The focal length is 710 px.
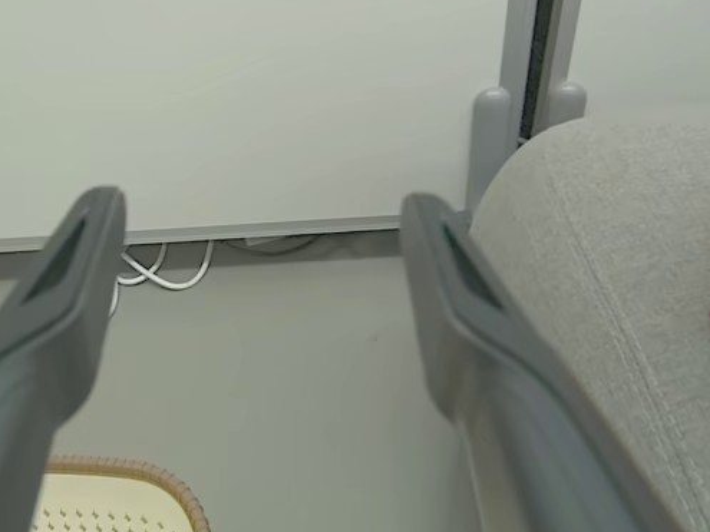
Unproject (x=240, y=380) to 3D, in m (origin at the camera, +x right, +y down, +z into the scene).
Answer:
(-0.127, 0.124, 0.771)

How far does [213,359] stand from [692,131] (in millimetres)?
534

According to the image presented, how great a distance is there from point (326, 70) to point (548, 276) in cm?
40.6

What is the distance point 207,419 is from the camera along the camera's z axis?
2.390 ft

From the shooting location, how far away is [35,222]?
0.812 m

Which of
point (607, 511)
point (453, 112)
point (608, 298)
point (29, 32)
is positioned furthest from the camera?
point (453, 112)

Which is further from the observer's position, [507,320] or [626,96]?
[626,96]

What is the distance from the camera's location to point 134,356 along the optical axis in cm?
79.3

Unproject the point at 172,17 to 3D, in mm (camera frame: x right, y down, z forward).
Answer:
(-186, -252, 672)

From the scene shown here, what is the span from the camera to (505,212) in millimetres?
491

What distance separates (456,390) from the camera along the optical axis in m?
0.089

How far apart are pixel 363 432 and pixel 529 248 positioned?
34.8 cm

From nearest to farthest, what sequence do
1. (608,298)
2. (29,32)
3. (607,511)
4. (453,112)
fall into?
1. (607,511)
2. (608,298)
3. (29,32)
4. (453,112)

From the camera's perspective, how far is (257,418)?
0.734 metres

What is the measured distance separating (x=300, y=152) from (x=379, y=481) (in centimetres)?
35.5

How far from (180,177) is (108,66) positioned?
0.509 feet

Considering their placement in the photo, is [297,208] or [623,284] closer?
[623,284]

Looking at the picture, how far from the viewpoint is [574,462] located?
0.236ft

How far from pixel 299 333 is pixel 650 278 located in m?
0.509

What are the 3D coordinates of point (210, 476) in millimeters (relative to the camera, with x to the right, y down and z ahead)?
(-140, 199, 680)

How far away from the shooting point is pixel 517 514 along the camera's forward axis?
73 mm

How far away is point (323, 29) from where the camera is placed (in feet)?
2.297

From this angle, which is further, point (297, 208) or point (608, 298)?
point (297, 208)
